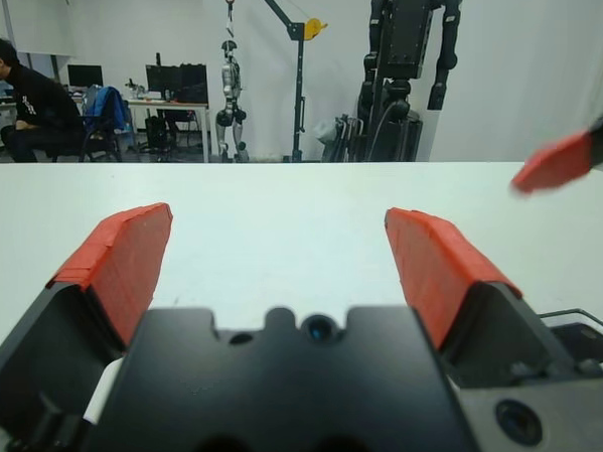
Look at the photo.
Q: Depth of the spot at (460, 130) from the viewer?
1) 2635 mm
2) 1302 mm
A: 1
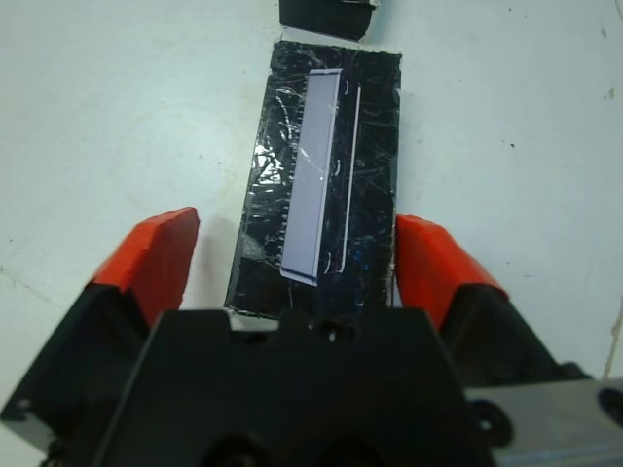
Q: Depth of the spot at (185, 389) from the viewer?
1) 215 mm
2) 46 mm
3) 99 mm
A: 2
